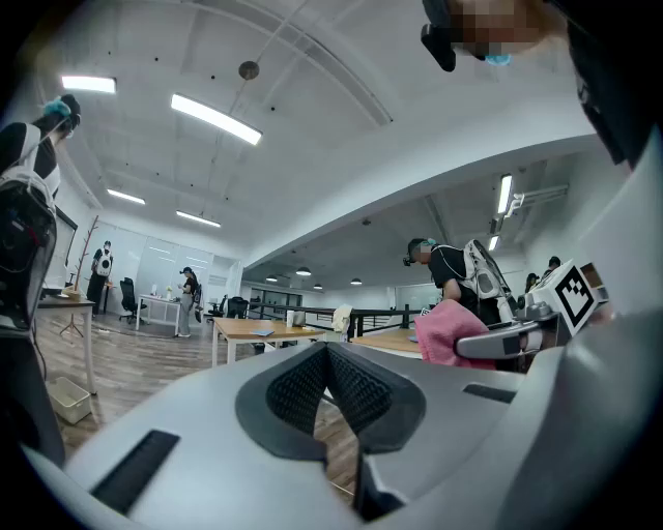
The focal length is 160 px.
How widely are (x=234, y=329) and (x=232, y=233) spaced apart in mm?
4702

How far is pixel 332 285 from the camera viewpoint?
21.305 ft

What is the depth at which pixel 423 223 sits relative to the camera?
3956 millimetres

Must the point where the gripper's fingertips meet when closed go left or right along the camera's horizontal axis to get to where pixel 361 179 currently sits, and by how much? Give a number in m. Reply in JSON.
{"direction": "right", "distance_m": 0.411}

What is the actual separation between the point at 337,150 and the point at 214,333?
11.021ft

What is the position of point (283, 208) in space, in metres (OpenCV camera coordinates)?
(-1.085, -1.387, 3.566)

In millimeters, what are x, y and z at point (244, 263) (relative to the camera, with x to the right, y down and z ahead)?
(-2868, -86, 5012)

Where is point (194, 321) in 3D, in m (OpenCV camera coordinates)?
(-4.064, 1.688, 3.734)

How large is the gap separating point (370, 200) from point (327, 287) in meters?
5.13

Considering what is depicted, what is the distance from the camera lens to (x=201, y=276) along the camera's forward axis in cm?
401.9

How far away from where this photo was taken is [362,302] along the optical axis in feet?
20.43

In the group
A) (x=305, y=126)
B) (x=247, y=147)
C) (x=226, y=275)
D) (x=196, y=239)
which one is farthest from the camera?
(x=226, y=275)

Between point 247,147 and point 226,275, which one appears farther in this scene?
point 226,275

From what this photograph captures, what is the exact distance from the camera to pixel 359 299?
6.27 metres

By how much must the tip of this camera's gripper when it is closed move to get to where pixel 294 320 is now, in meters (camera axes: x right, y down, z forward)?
(-0.410, 0.599, 1.679)

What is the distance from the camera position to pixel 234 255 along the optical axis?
15.776 feet

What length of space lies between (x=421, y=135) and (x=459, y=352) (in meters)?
2.08

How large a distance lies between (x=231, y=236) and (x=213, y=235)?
23.05 inches

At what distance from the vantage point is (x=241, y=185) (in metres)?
3.39

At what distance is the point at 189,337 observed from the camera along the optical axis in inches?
103.56

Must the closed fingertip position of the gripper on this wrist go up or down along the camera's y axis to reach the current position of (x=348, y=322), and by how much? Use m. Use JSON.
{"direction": "down", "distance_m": 0.524}

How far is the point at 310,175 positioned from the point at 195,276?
3.36 m

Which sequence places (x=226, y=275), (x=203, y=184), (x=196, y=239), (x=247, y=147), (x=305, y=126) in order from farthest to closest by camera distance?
(x=226, y=275)
(x=196, y=239)
(x=203, y=184)
(x=247, y=147)
(x=305, y=126)

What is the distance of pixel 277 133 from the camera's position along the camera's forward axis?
7.109ft

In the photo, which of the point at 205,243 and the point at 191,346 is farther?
the point at 205,243

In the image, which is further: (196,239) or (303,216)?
(196,239)

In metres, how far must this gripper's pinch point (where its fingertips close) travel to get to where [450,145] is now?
1.87
